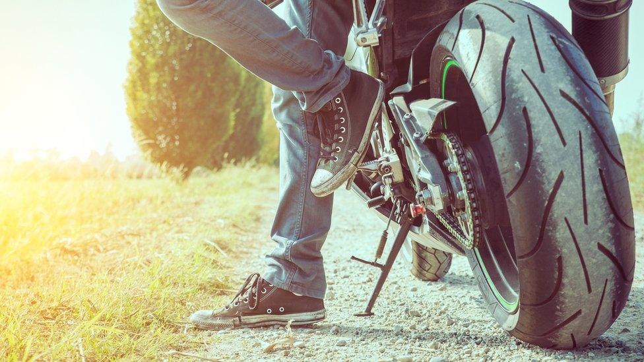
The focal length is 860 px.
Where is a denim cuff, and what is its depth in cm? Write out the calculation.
Location: (293, 287)
Opposite edges: (262, 277), (323, 297)
Apparent size = √((323 - 262)² + (297 - 277)²) = 64 px
Actual size ≈ 12.9 cm
Depth = focal length · actual size / apparent size = 860 · 12.9 / 64 = 173.3 cm
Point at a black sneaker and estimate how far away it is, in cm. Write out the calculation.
Location: (261, 308)
Opposite edges: (190, 316), (323, 303)
Apparent size = √((323 - 190)² + (316 - 303)²) = 134 px
Actual size ≈ 27.0 cm
Depth = focal length · actual size / apparent size = 860 · 27.0 / 134 = 173.3 cm
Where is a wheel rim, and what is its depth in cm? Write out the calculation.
Location: (493, 234)
Opposite edges: (448, 58), (511, 313)
Apparent size = √((511 - 448)² + (313 - 58)²) = 263 px
Actual size ≈ 47.5 cm
Depth = focal length · actual size / apparent size = 860 · 47.5 / 263 = 155.3 cm
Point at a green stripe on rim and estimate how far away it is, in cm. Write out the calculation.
Location: (476, 253)
Opposite edges: (445, 65), (510, 312)
Apparent size = √((510 - 445)² + (312 - 65)²) = 255 px
Actual size ≈ 44.3 cm
Depth = focal length · actual size / apparent size = 860 · 44.3 / 255 = 149.4 cm
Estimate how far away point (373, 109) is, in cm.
160.7
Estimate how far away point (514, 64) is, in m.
1.33
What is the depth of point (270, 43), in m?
1.56
